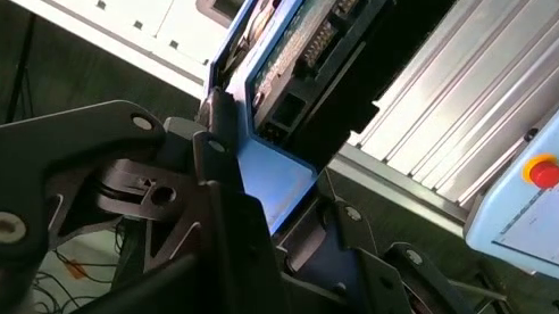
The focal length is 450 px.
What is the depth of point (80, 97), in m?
1.361
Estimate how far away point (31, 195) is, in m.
0.076
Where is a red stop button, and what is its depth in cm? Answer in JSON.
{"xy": [545, 174], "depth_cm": 46.9}
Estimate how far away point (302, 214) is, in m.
0.135
